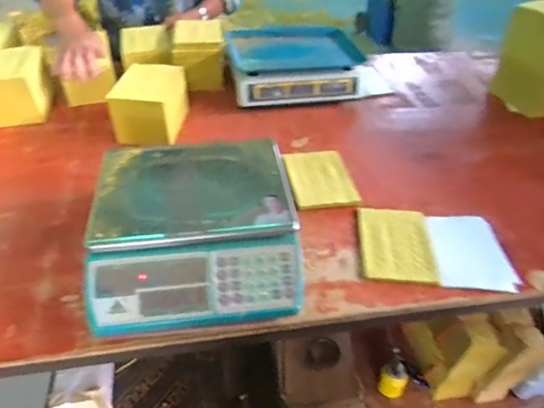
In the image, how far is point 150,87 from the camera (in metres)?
0.896

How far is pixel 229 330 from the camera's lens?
57.7 centimetres

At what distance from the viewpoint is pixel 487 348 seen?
93.1cm

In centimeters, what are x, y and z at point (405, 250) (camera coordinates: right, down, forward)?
(22.2, 7.7, 69.9)

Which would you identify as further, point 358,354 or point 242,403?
point 358,354

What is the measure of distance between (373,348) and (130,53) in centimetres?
96.1

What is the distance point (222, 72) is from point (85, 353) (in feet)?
2.402

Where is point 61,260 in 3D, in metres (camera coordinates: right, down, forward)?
(-0.335, 0.089, 0.656)

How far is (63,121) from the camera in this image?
95.1 centimetres

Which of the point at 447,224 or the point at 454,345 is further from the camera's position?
the point at 454,345

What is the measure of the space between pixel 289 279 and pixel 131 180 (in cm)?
28.9

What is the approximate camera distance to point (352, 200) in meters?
0.770

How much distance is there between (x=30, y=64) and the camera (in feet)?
2.967

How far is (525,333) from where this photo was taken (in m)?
0.952

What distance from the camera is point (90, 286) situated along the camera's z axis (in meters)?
0.553

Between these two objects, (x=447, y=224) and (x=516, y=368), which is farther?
(x=516, y=368)

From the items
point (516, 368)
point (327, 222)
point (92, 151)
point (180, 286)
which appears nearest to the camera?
point (180, 286)

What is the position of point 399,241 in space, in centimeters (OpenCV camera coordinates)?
(21.7, 6.4, 71.5)

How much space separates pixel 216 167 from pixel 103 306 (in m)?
0.265

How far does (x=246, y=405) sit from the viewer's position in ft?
3.314

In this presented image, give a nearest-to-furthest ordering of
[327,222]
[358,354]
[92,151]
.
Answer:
[327,222] → [92,151] → [358,354]

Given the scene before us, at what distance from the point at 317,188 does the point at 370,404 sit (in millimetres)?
579

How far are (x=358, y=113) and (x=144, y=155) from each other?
568 millimetres
